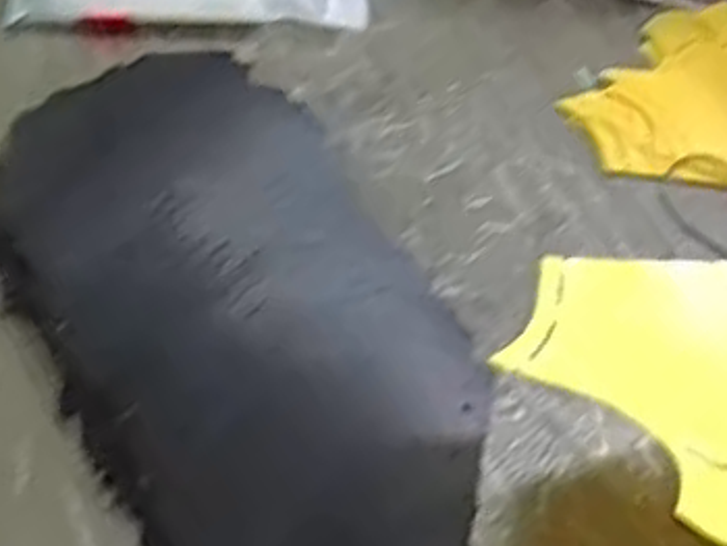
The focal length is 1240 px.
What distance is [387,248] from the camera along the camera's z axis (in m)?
0.54

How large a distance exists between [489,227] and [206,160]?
128 millimetres

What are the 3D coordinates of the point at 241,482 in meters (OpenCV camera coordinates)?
(-0.045, 0.077, 0.460)

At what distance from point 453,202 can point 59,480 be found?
0.672 feet

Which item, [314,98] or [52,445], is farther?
[314,98]

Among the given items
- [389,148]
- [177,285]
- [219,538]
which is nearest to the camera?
[219,538]

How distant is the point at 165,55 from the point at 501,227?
18.5cm

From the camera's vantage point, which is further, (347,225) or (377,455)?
(347,225)

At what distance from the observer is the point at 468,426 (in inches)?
18.94

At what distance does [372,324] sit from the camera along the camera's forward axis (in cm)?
50.7

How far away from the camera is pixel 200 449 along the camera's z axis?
1.523 ft

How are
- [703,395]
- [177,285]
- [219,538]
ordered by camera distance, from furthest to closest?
[177,285], [219,538], [703,395]

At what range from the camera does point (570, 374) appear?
0.40m

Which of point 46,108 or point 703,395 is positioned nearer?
point 703,395

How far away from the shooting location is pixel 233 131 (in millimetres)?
558

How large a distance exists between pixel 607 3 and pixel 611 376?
285 mm

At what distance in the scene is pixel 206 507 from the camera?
457mm

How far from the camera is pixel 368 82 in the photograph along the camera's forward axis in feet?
1.96

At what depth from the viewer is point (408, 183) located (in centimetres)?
55.5

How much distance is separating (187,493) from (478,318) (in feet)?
0.46

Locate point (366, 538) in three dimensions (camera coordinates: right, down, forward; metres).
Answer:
(0.001, 0.098, 0.457)

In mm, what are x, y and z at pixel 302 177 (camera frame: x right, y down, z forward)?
(-27, -42, 547)

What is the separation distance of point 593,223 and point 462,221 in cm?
5.9
